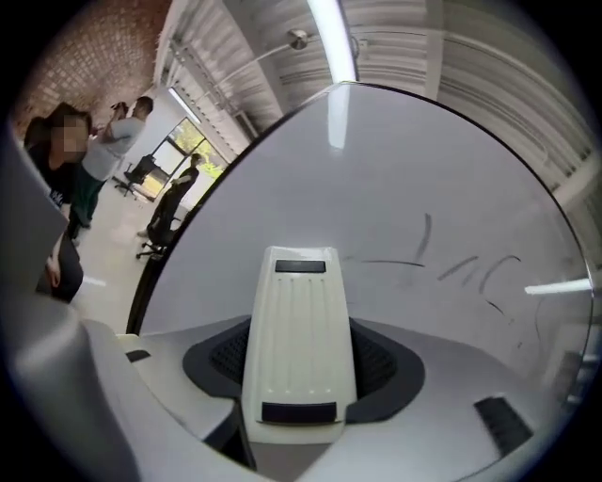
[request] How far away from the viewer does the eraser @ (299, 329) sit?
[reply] Around 0.072 m
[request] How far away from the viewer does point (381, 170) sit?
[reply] Around 0.129 m
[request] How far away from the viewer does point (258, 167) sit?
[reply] Around 0.174 m
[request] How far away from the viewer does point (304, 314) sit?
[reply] Around 0.077 m
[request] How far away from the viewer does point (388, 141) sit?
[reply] Around 0.140 m
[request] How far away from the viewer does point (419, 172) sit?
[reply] Around 0.118 m
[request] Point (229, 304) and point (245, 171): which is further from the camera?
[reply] Point (245, 171)
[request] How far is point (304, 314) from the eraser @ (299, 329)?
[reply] Around 0.009 m
